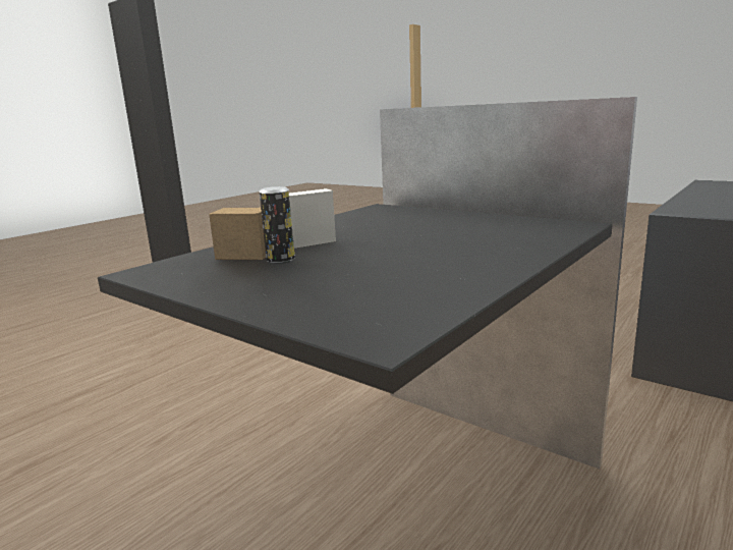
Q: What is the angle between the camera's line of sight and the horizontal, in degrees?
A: 17°.
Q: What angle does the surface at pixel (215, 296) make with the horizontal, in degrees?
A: 0°.
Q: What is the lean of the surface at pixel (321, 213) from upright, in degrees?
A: 0°.
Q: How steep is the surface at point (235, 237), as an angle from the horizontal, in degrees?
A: 90°.
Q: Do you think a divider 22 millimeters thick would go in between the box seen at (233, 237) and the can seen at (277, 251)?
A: No.
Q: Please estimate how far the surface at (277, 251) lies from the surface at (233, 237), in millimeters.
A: 102 millimeters.
